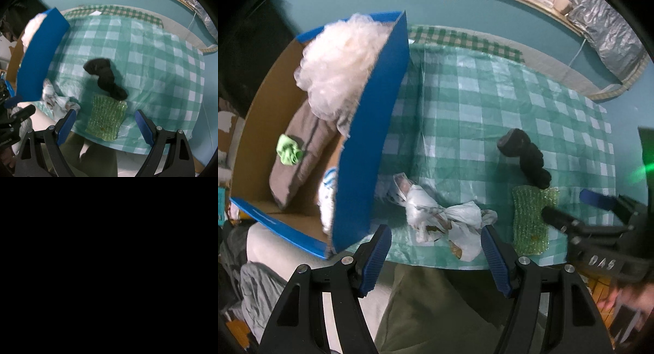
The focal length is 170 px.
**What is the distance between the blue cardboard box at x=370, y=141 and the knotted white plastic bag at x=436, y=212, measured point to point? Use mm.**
105

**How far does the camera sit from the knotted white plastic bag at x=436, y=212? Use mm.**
185

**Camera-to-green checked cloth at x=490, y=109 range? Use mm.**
237

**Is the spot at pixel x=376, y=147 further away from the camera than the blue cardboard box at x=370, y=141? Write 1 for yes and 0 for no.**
1

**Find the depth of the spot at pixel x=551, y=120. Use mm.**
241

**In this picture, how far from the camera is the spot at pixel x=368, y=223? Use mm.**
200

